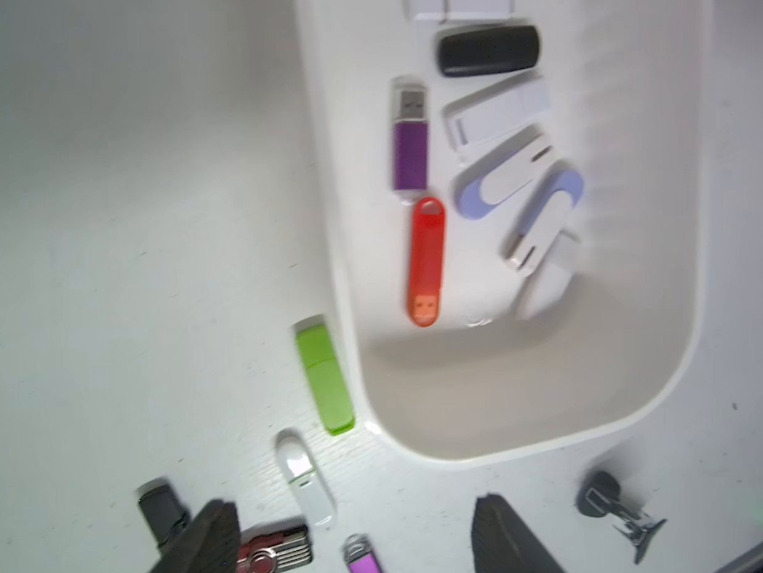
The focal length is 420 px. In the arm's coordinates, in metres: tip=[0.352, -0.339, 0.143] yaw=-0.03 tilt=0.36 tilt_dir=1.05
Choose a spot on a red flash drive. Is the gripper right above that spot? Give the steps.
Red flash drive: pixel (430, 210)
Spot straight below the gripper: (320, 343)
Offset right in the picture ≈ 0.059 m
Offset up in the picture ≈ 0.064 m
Picture right, in the arm's axes = (cos(yaw), sin(yaw)) = (cos(-0.03), sin(-0.03)) = (1.000, -0.030)
Picture up, in the arm's axes = (-sin(yaw), cos(yaw)) = (0.030, 1.000)
Move = offset right × picture right + offset up × picture up = 0.059 × (1.000, -0.030) + 0.064 × (0.030, 1.000) = (0.061, 0.062) m
New position = tip + move = (0.352, -0.339) + (0.061, 0.062) = (0.413, -0.277) m
Distance to move = √(0.061² + 0.062²) = 0.087 m
Lined up (within 0.02 m)? 0.087 ≥ 0.02, so no
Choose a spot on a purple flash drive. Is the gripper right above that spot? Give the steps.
Purple flash drive: pixel (409, 91)
Spot straight below the gripper: (320, 343)
Offset right in the picture ≈ 0.047 m
Offset up in the picture ≈ 0.118 m
Picture right, in the arm's axes = (cos(yaw), sin(yaw)) = (cos(-0.03), sin(-0.03)) = (1.000, -0.030)
Picture up, in the arm's axes = (-sin(yaw), cos(yaw)) = (0.030, 1.000)
Move = offset right × picture right + offset up × picture up = 0.047 × (1.000, -0.030) + 0.118 × (0.030, 1.000) = (0.051, 0.117) m
New position = tip + move = (0.352, -0.339) + (0.051, 0.117) = (0.403, -0.222) m
Distance to move = √(0.051² + 0.117²) = 0.128 m
Lined up (within 0.02 m)? 0.128 ≥ 0.02, so no
